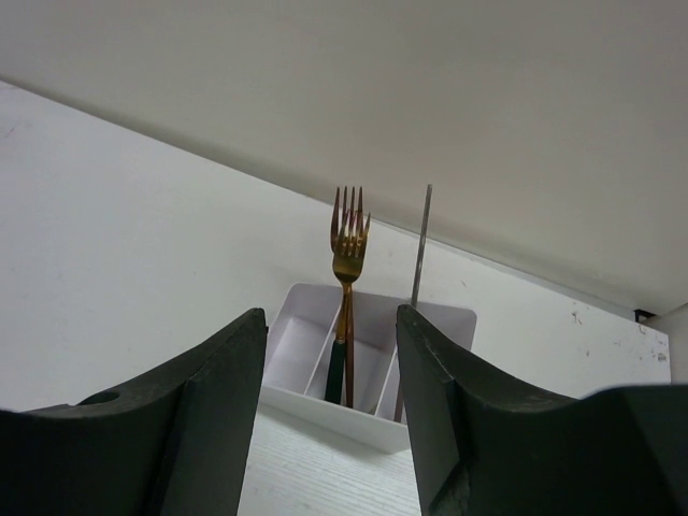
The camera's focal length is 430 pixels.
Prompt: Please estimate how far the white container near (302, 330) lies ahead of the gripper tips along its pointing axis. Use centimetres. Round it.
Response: 14 centimetres more.

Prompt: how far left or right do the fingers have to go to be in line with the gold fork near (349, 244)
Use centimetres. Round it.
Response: I'd say 1 centimetre right.

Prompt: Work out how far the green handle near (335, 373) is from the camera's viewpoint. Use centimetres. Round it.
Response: About 35 centimetres from the camera.

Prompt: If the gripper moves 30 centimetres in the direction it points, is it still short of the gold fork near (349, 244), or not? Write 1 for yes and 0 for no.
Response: 0

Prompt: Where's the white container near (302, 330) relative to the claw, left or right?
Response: Pretty sure it's left.

